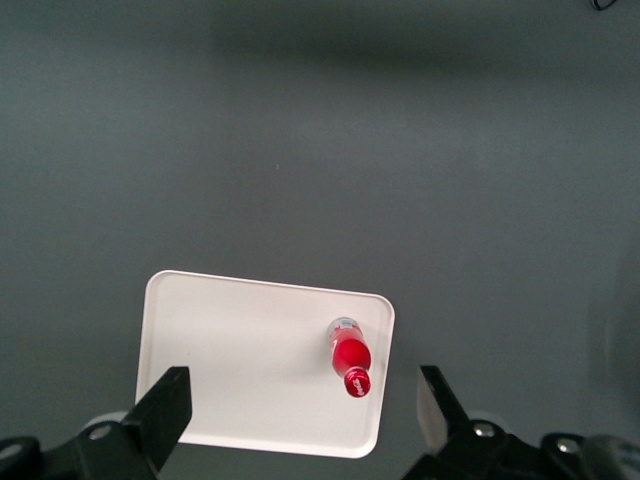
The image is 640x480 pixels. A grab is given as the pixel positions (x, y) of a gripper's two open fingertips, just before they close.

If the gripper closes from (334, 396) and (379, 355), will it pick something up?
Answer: Yes

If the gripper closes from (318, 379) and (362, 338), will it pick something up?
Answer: No

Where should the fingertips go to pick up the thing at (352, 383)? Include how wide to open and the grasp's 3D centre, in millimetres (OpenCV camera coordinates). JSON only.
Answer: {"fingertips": [[329, 383], [378, 359]], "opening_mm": 61, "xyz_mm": [33, 147, 432]}

